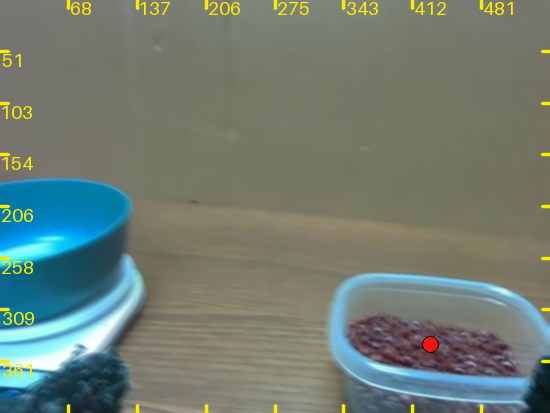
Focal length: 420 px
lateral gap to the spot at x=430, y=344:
7.6cm to the right
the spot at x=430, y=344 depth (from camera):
32.6cm
